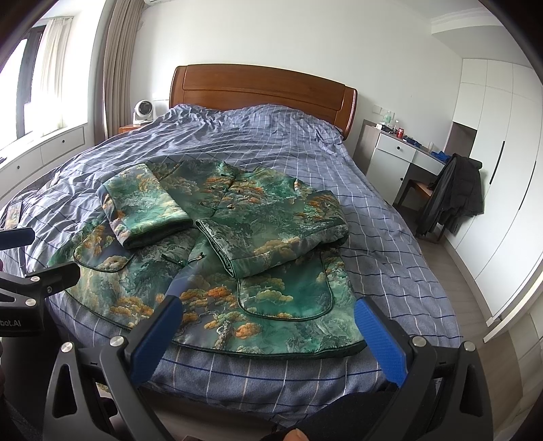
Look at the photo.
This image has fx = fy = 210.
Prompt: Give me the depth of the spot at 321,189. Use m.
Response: 0.689m.

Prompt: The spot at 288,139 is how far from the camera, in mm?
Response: 1331mm.

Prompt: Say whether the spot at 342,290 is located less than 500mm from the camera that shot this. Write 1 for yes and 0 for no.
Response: 1

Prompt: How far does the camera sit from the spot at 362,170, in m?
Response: 1.748m.

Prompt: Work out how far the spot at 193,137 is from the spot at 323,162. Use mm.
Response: 720mm.

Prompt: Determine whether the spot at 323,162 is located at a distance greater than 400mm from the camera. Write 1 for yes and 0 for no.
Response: 1

